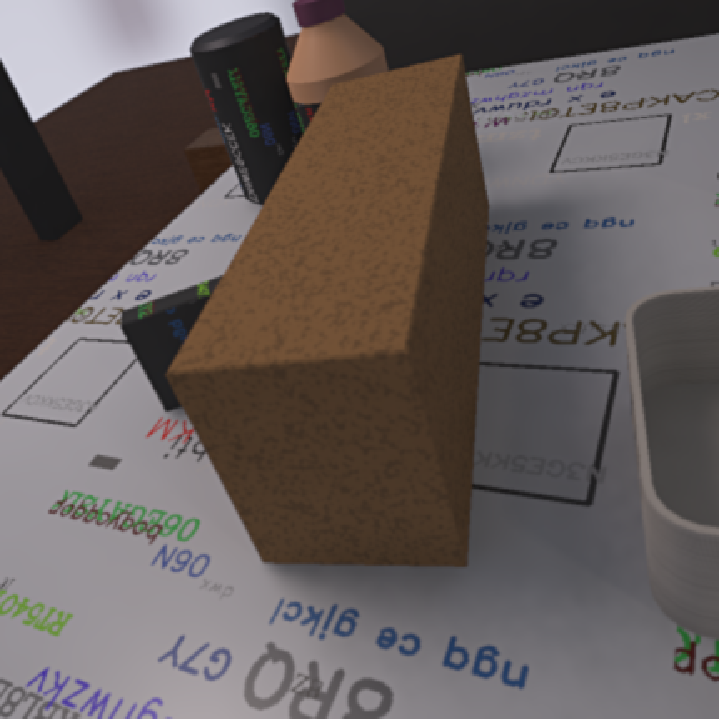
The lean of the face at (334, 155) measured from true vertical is 90 degrees.
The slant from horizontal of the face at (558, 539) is 0 degrees.
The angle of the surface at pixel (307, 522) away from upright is 0 degrees.
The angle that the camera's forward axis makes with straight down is 54 degrees.
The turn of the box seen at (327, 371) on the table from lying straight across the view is 80 degrees.
